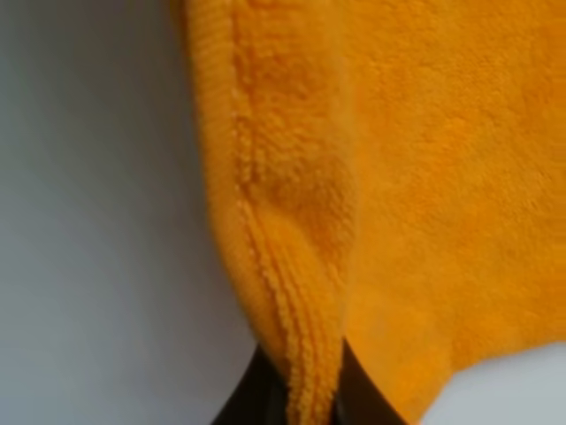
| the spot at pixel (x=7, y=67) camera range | 0.15 metres. |
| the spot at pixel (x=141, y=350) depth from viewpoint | 0.19 metres. |
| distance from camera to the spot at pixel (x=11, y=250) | 0.17 metres. |
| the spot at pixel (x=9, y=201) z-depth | 0.16 metres. |
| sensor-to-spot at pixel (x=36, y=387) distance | 0.19 metres. |
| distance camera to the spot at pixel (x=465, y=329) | 0.18 metres. |
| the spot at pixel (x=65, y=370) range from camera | 0.19 metres. |
